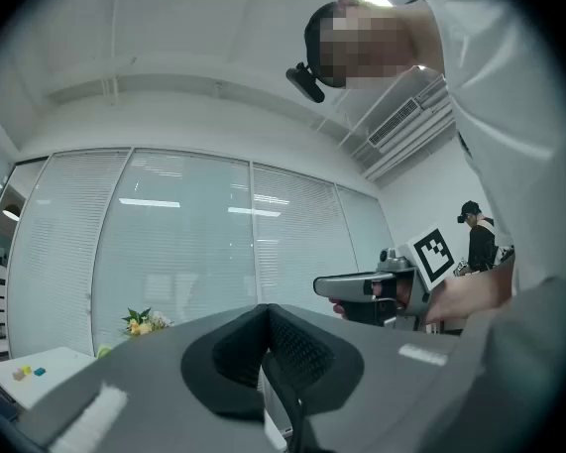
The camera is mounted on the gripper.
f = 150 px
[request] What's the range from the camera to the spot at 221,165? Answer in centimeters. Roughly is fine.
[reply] 119 cm.
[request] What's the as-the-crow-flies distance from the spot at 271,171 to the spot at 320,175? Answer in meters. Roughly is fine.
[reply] 0.66 m.
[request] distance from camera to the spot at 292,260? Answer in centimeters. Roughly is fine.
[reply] 115 cm.
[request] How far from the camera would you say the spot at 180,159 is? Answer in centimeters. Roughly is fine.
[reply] 103 cm.
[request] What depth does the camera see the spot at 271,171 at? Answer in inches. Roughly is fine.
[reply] 56 in.
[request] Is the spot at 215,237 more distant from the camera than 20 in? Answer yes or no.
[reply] Yes.
